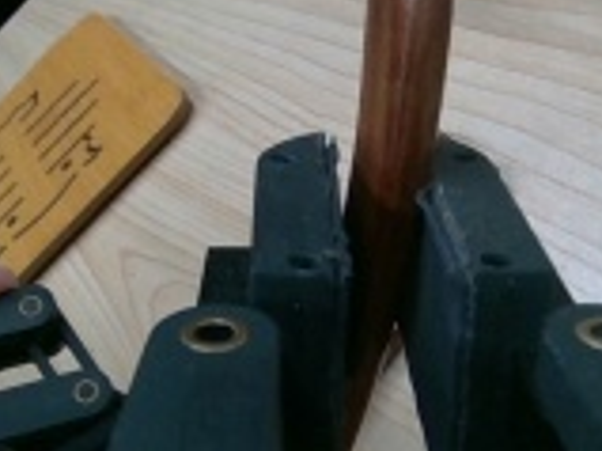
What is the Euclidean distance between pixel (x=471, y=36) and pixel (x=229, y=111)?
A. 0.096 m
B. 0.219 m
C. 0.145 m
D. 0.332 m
A
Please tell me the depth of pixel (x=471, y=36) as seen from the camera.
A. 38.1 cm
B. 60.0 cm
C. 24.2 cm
C
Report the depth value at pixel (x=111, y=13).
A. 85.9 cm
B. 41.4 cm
B
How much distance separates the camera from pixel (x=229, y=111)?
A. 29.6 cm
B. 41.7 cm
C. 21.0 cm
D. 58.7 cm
A
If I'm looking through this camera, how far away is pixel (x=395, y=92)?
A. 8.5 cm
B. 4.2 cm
A
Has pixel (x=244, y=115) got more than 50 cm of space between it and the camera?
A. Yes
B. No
B
